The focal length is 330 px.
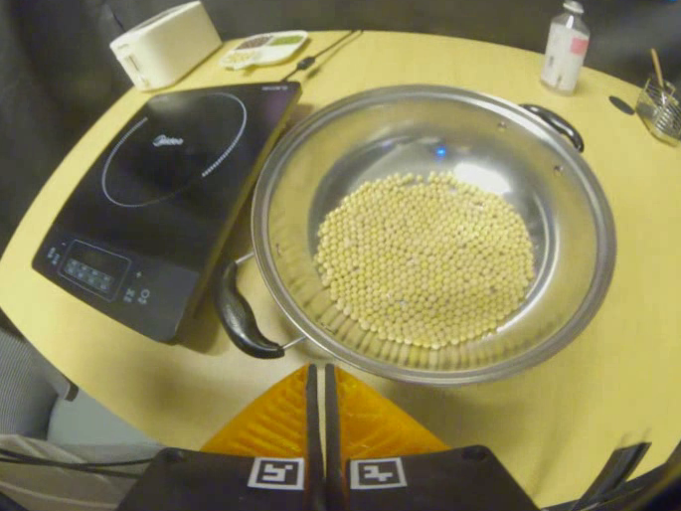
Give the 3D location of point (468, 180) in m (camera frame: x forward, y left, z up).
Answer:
(0.292, -0.129, 0.083)

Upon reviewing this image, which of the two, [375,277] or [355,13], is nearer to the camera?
[375,277]

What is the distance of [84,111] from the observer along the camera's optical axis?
0.481 m

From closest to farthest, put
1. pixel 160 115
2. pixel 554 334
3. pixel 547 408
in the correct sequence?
pixel 554 334, pixel 547 408, pixel 160 115

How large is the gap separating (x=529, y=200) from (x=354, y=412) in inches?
10.12

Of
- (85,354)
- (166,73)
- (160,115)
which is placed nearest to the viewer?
(85,354)

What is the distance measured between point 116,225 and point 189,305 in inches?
5.44

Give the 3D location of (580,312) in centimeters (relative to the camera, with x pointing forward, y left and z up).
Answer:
(16.4, -15.8, -4.5)

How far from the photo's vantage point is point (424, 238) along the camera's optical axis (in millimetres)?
272

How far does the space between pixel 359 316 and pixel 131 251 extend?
211 millimetres

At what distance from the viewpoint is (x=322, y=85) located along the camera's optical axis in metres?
0.414

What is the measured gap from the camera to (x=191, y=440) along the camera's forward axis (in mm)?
201

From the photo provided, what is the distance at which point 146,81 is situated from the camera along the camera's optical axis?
1.443 ft

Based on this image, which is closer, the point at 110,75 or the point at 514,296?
the point at 514,296

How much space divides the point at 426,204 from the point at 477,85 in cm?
27.8

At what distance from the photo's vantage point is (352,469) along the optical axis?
64 mm

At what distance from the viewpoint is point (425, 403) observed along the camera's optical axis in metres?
0.209

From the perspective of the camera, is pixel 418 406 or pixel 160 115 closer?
pixel 418 406

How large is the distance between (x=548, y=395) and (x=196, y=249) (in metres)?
0.318

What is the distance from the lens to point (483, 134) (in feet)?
0.874

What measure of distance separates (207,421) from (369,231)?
0.233 m

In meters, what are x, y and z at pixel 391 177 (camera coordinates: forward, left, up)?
(0.304, -0.051, 0.087)

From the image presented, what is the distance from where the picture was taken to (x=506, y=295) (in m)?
0.232
